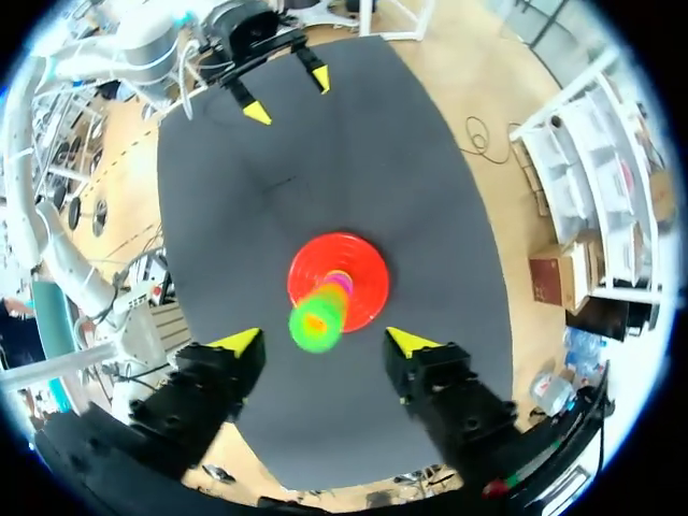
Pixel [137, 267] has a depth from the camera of 33.7 in.
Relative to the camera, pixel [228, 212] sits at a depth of 16.3 in.
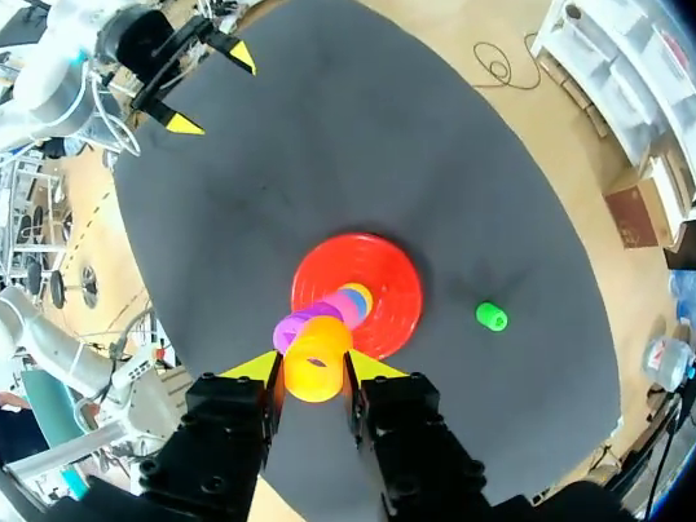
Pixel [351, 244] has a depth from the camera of 13.3 in.
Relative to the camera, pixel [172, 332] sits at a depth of 16.7 in.
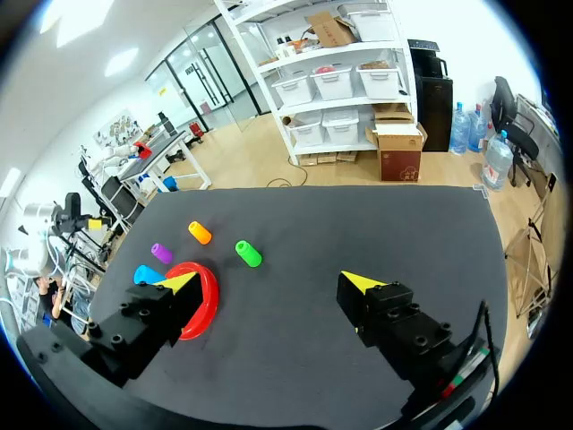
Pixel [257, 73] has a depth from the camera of 47.3 in.
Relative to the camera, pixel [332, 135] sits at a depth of 58.3 in.
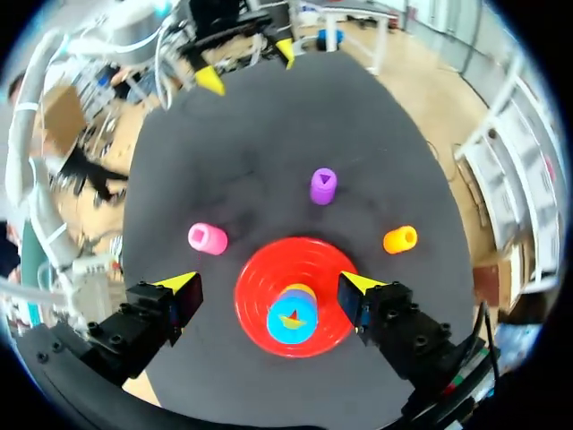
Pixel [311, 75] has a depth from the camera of 14.3 in.
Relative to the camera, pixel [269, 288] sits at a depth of 8.9 in.
